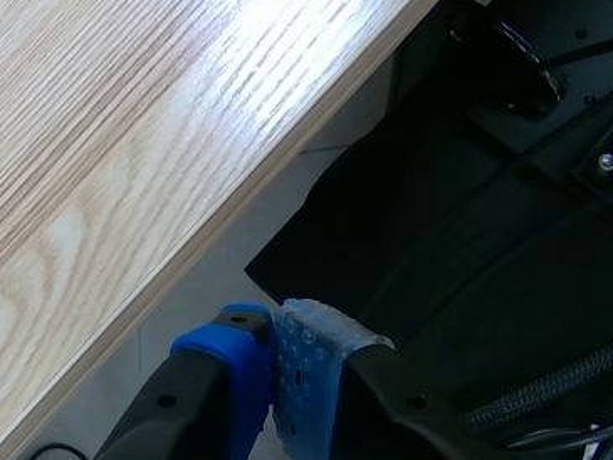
- Range to the surface at (408, 230)? Roughly is fine.
- 41 cm
- Range to the surface at (353, 313)? Roughly is fine.
- 40 cm
- Range to the surface at (246, 156)? Roughly is fine.
- 19 cm
- Range to the surface at (340, 173)? Roughly is fine.
- 42 cm
- Range to the surface at (435, 264)? Roughly is fine.
- 40 cm
